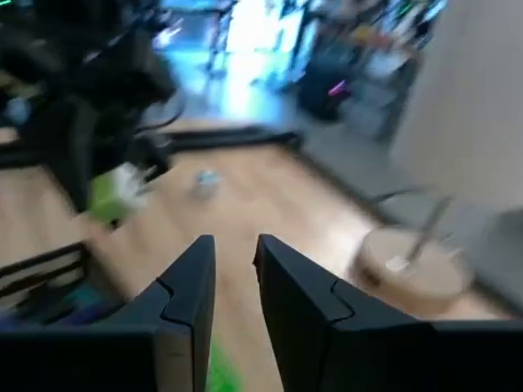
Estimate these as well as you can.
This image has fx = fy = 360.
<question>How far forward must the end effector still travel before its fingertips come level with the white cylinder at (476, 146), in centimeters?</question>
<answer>24.4cm.</answer>
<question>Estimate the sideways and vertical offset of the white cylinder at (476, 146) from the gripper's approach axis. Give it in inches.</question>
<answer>Shift 9.9in to the right and 0.9in down.</answer>
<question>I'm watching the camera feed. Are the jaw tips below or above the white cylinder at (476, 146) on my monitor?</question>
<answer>In the image, the jaw tips are below the white cylinder at (476, 146).</answer>
